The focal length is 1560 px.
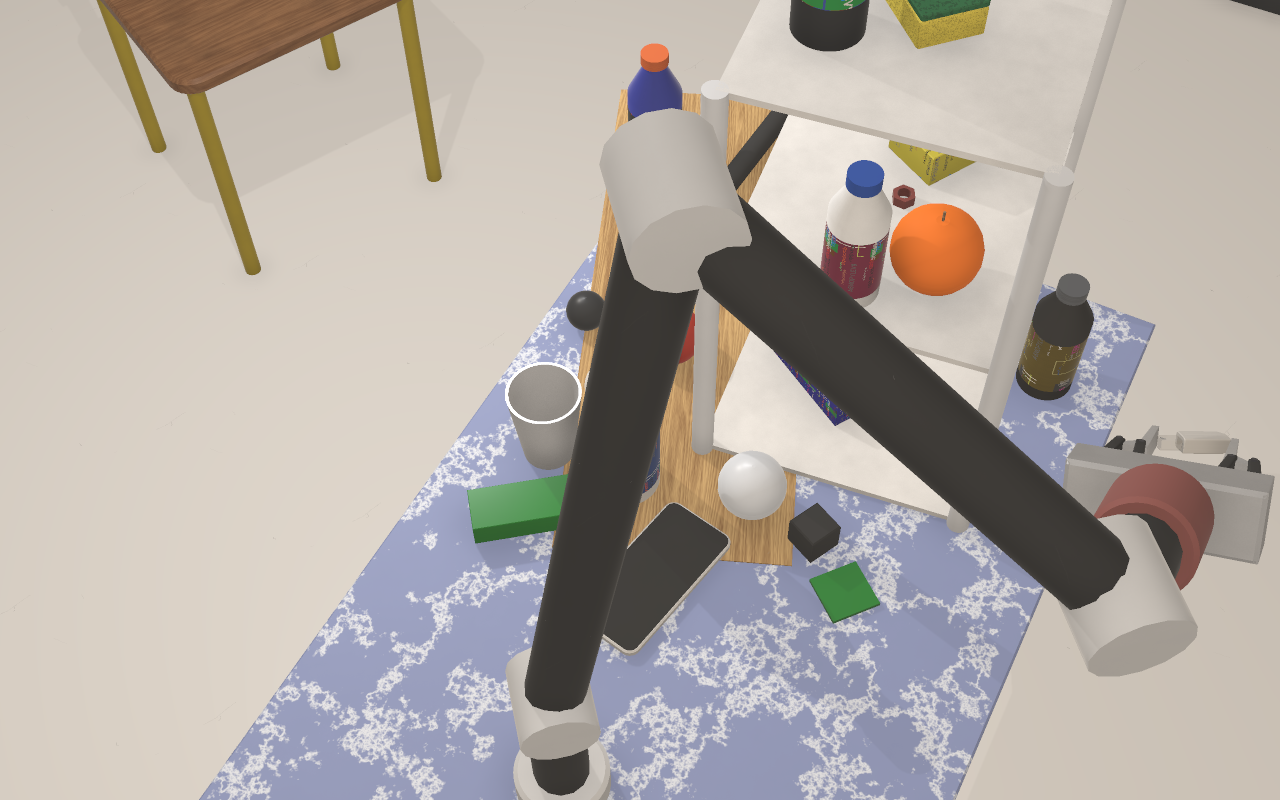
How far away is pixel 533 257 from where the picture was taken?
2.794m

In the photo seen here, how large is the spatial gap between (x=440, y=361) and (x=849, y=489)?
1259 mm

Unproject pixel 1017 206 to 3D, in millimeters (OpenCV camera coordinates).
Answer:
(346, -177, 1427)

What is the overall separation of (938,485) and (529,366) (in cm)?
73.0

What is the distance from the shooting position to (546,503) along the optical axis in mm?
1500

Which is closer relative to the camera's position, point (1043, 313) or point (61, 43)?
point (1043, 313)

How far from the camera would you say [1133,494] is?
3.087 feet

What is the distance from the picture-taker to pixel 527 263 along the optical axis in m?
2.786

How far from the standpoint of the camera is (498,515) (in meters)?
1.493

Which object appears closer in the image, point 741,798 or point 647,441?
point 647,441

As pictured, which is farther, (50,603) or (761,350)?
(50,603)

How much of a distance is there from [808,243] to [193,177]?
1.832 m

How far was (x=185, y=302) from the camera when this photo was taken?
2.742 metres

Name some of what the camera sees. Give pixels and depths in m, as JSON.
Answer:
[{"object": "cup", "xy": [543, 403], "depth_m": 1.553}, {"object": "cube", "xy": [813, 532], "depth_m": 1.468}]

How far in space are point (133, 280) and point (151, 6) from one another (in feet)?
1.675

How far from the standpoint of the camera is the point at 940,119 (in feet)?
3.802

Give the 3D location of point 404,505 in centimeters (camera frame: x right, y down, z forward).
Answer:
(-37.6, 16.9, 249.0)

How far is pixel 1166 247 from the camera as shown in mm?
2789
